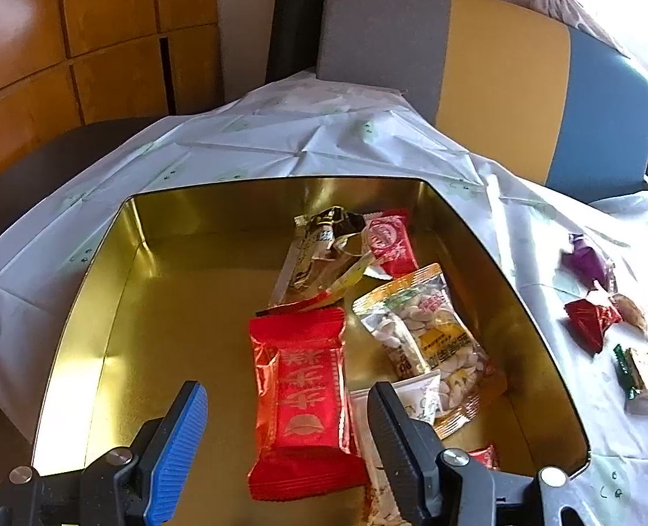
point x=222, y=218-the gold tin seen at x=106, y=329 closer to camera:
gold tin seen at x=106, y=329
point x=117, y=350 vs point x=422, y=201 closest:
point x=117, y=350
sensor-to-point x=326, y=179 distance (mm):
299
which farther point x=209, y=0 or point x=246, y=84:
point x=246, y=84
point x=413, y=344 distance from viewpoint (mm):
195
